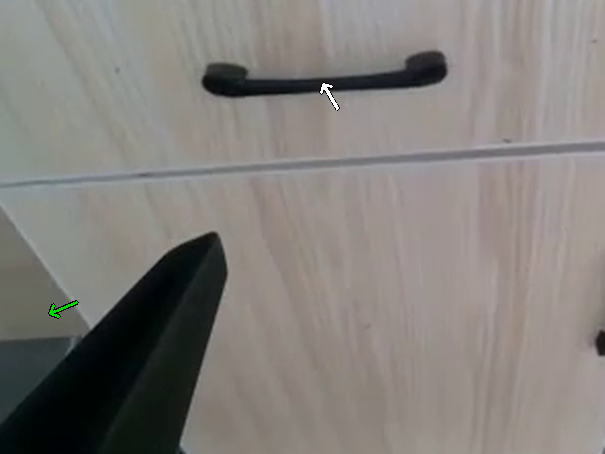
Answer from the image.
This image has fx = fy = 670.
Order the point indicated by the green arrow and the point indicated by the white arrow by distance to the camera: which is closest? The point indicated by the white arrow.
